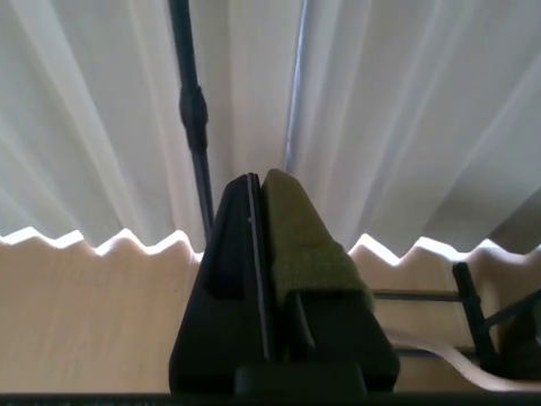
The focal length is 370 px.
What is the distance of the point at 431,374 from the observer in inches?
41.58

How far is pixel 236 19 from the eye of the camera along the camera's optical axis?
1.999 ft

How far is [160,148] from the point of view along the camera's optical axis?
32.82 inches

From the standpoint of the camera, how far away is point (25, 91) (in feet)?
2.272

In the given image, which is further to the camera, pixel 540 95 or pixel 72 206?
pixel 72 206

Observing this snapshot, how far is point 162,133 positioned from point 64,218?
1.712 ft

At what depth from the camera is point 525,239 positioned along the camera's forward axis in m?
1.151

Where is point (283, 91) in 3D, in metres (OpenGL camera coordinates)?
(0.020, 0.202, -0.677)

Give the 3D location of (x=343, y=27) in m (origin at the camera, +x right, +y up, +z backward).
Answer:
(0.113, 0.281, -0.606)

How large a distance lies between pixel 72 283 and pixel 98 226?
0.211m

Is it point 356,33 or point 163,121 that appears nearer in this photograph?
point 356,33

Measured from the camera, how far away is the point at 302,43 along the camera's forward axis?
600 millimetres

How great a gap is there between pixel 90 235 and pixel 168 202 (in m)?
0.317

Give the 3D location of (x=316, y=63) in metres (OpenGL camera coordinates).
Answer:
(0.073, 0.232, -0.628)

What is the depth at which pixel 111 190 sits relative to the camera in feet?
3.257

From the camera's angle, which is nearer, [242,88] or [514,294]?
[242,88]

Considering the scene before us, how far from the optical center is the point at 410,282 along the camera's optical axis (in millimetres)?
1201

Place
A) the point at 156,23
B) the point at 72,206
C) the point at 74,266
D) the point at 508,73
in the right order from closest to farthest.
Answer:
the point at 156,23, the point at 508,73, the point at 72,206, the point at 74,266

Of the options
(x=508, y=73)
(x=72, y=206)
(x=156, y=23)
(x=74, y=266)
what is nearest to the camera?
(x=156, y=23)

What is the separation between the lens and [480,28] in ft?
2.076

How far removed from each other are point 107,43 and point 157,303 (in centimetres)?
78.0

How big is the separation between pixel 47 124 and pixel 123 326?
62.5 cm

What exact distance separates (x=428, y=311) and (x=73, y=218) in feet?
3.566
